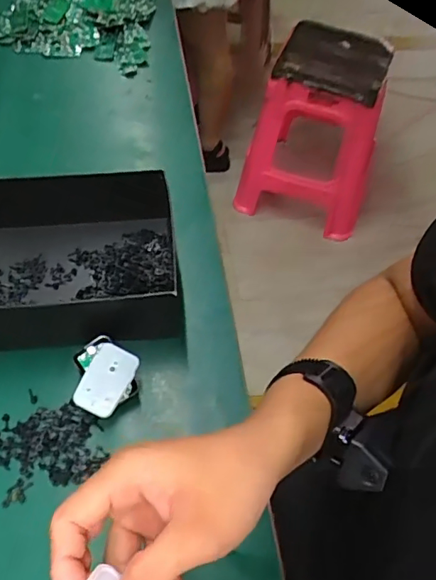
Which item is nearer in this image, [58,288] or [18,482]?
[18,482]

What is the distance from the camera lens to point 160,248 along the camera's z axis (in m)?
0.645

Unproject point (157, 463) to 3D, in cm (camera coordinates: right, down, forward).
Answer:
(-3.2, 9.2, 27.5)

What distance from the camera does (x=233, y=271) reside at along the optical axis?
5.108ft

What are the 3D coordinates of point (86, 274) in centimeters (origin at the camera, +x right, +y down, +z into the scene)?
(-15.8, -1.9, 62.6)

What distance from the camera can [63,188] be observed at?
2.025 feet

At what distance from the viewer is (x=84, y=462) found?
498mm

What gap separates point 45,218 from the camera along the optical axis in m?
0.661

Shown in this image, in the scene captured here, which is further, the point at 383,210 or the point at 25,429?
the point at 383,210

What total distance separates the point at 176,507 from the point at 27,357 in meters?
0.357

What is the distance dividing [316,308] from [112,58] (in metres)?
0.903

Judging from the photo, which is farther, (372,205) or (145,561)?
(372,205)

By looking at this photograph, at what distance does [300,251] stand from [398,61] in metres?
0.607

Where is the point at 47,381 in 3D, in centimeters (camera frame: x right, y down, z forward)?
(-17.9, 9.6, 54.4)

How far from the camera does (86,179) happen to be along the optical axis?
1.996 ft

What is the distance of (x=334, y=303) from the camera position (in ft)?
5.116

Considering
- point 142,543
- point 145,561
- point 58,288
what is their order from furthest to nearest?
point 58,288 → point 142,543 → point 145,561

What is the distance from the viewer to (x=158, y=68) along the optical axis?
911mm

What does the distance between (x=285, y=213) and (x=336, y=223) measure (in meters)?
0.184

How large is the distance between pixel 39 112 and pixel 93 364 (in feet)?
1.571

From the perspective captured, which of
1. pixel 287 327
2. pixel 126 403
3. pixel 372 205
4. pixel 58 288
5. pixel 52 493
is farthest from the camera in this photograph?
pixel 372 205

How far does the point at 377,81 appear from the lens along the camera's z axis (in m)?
1.361

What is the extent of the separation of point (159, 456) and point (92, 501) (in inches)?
1.59
